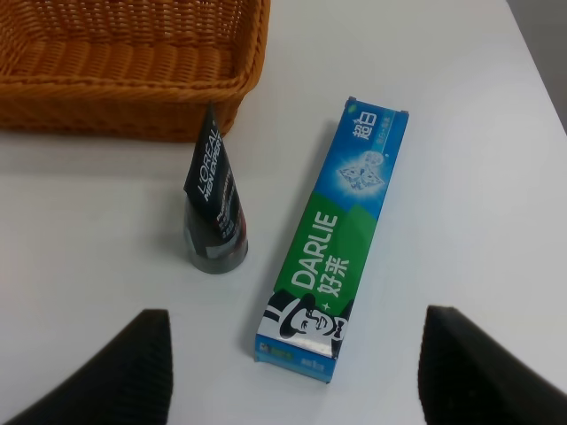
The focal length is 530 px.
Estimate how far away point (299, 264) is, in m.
0.378
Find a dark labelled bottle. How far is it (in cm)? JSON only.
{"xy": [215, 223], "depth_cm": 36.2}
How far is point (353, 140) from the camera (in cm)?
44.7
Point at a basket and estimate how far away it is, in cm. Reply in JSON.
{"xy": [130, 68], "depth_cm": 54.2}
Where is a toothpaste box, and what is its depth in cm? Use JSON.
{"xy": [299, 336], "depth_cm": 34.6}
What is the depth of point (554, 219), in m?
0.449
